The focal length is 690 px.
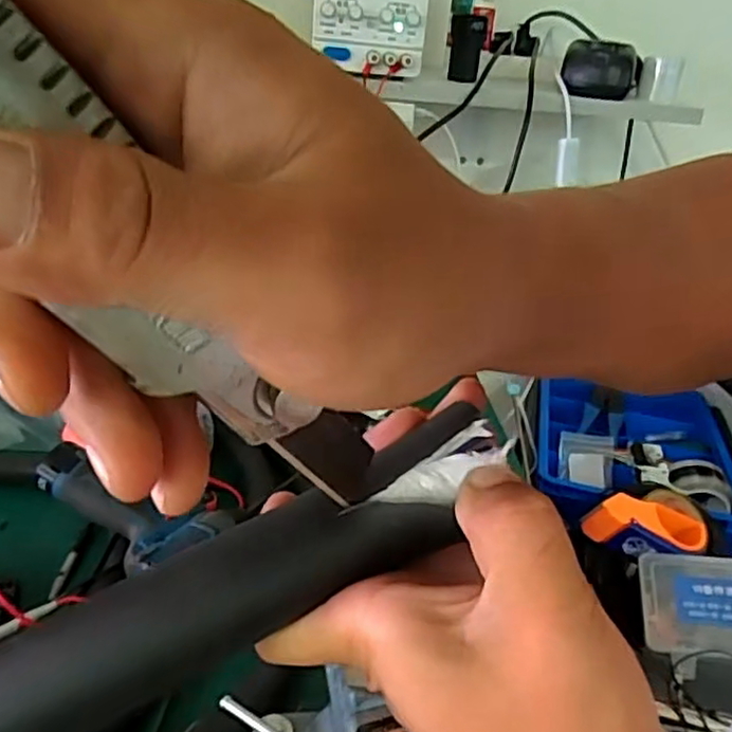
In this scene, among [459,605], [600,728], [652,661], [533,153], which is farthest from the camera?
[533,153]

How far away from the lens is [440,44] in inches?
42.55

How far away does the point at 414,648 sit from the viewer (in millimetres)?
172

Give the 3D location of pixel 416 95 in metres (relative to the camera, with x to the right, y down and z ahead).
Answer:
(0.060, -0.325, 0.825)

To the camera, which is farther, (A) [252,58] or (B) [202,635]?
(B) [202,635]

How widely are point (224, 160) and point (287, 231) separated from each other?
0.020 meters

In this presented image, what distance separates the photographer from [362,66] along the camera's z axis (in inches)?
31.12

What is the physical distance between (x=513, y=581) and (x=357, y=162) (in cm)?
11.0

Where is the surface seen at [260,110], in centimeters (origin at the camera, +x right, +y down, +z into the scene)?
(-1.7, -4.1, 11.1)

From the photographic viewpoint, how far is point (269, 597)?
0.649 ft

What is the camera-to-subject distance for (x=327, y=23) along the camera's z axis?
764mm

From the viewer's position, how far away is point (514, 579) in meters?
0.169

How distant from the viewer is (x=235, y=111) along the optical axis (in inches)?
4.39

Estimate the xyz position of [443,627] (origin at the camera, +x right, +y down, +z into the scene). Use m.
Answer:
(0.020, 0.067, 0.177)

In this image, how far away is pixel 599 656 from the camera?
161 mm

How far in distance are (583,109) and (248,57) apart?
0.840m

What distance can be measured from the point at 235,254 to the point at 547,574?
0.368 ft

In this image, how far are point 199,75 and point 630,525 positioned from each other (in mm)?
839

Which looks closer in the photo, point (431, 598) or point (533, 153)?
point (431, 598)

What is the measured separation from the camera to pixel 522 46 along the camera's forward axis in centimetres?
101.6

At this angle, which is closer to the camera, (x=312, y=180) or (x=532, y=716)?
(x=312, y=180)

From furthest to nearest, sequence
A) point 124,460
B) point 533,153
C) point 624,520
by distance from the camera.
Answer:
point 533,153
point 624,520
point 124,460

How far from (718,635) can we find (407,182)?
0.810 m
